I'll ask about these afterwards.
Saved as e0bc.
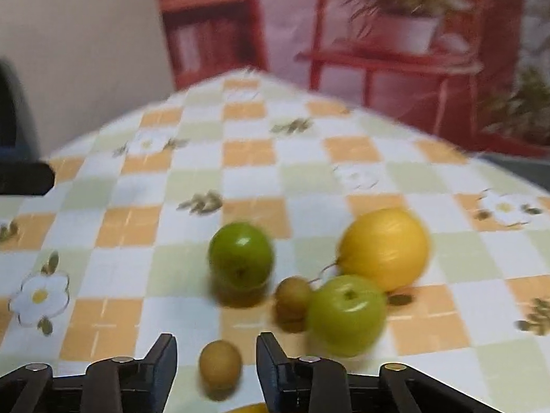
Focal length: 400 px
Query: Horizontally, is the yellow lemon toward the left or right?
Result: right
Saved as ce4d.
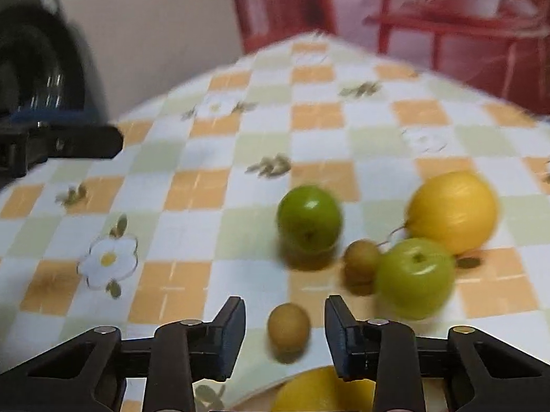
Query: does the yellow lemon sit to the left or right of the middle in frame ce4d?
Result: right
